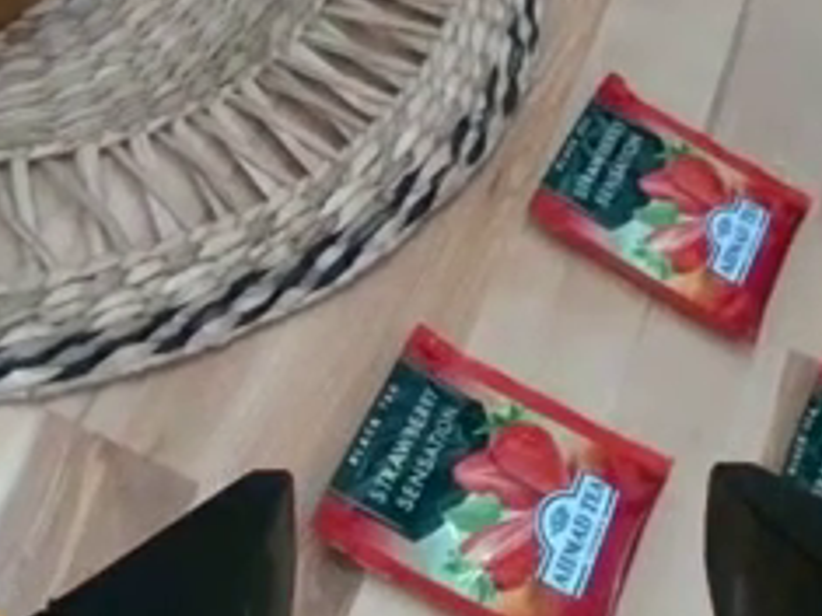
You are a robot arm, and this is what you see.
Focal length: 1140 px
To fit around the strawberry sachet at (x=487, y=505), the fingers should spread 7 cm.
The camera is separated from the strawberry sachet at (x=487, y=505) by 28 cm.
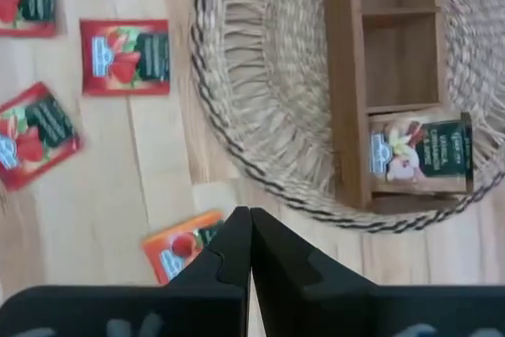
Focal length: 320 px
The camera is separated from the red strawberry sachet at (x=25, y=137) by 27 cm.
